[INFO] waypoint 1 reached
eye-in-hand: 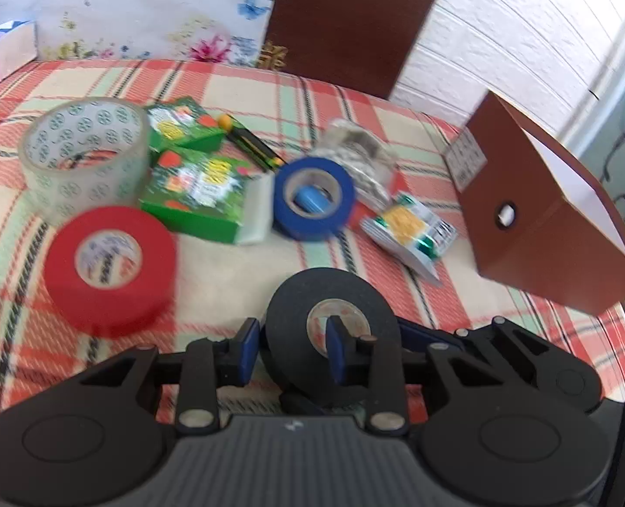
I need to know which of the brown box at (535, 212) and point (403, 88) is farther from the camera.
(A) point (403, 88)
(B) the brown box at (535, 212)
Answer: (A)
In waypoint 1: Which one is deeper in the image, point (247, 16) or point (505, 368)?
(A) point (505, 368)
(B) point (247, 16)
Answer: (B)
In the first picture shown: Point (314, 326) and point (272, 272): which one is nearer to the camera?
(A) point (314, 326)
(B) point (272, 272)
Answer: (A)
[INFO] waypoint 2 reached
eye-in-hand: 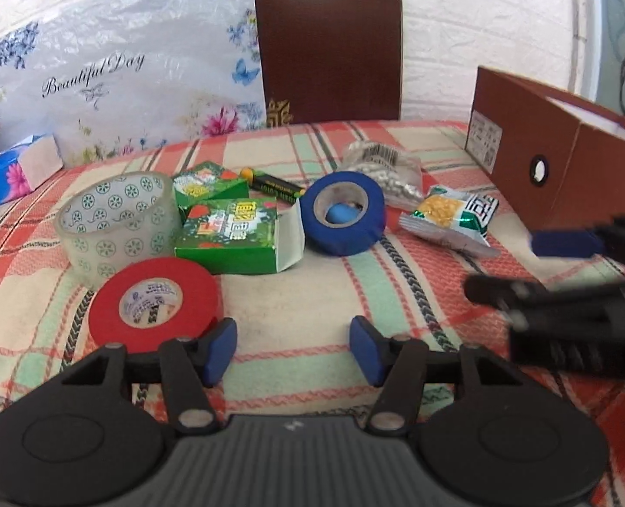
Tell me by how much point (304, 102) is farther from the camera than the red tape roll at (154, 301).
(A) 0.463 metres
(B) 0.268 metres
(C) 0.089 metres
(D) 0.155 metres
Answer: (B)
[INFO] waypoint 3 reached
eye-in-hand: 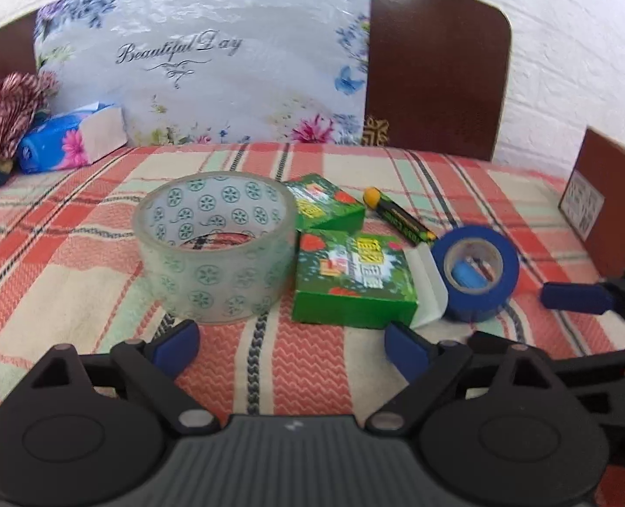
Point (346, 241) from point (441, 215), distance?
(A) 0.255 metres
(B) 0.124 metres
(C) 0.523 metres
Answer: (B)
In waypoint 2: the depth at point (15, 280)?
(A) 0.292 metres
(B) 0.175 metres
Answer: (B)
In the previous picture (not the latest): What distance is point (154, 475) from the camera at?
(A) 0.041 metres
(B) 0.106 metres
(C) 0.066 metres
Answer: (A)
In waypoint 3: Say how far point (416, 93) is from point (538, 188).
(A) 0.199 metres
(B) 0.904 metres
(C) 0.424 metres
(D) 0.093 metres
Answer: (A)
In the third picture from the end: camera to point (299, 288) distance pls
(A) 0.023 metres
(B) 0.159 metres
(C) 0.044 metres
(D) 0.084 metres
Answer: (B)
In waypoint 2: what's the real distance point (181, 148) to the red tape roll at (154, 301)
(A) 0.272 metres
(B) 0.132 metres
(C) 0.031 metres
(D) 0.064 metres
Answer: (A)
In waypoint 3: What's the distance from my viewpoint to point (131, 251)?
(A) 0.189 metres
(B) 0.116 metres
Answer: (A)
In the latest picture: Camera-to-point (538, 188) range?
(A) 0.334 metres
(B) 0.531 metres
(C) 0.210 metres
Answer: (A)
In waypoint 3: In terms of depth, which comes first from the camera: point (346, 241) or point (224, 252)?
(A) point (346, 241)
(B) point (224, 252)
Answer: (B)
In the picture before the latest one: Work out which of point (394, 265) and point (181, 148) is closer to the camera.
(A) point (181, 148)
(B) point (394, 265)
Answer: (B)
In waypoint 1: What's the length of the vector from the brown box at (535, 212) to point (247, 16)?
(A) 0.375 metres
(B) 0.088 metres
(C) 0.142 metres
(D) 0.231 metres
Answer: (A)
